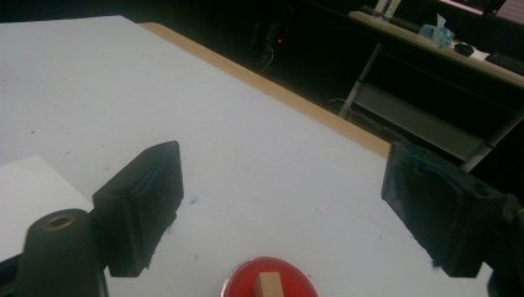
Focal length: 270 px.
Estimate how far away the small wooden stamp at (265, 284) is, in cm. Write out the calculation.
Actual size ≈ 1.7 cm
Opposite edges: (256, 284), (281, 284)
Size in the image = 281 − 256 = 25 px
Depth = focal length × actual size ÷ size in the image = 270 × 1.7 ÷ 25 = 18.4 cm
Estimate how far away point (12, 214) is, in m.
0.211
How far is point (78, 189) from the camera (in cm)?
24.3
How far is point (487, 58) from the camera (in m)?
1.203
